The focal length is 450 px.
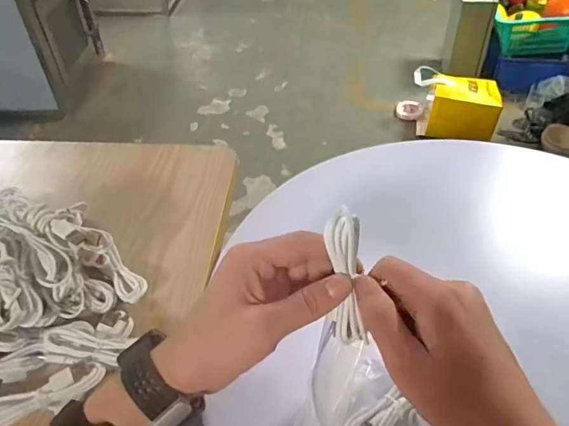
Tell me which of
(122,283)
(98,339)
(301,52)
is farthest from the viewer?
(301,52)

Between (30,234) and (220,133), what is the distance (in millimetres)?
1613

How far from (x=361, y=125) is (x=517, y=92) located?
79.3 centimetres

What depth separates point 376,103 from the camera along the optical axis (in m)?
2.116

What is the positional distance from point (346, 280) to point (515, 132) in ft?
6.384

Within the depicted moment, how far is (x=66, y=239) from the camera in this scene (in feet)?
1.315

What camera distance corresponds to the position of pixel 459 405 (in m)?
0.228

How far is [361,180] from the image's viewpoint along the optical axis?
0.591m

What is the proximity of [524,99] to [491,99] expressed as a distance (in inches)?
16.78

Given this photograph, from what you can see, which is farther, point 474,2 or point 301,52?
point 301,52

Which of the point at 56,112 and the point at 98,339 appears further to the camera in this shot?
the point at 56,112

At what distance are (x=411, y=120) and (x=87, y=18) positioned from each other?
1.698 m

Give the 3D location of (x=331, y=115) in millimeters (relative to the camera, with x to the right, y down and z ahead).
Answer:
(216, -453, 2071)

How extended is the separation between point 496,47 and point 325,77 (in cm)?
81.9

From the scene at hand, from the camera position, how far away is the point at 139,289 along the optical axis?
43.3cm

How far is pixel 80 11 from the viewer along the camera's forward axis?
7.262 ft

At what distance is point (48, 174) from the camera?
1.971ft

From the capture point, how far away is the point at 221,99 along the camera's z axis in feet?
7.272

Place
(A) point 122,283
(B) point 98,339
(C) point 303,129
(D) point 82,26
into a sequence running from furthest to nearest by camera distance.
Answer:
(D) point 82,26 > (C) point 303,129 > (A) point 122,283 > (B) point 98,339

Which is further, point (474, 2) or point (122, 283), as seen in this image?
point (474, 2)

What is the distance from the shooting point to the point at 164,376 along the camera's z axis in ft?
0.884

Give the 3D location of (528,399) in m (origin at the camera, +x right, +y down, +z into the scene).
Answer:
(0.123, 0.094, 0.225)

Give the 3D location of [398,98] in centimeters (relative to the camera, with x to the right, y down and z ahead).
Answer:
(54.0, -54.3, 212.3)
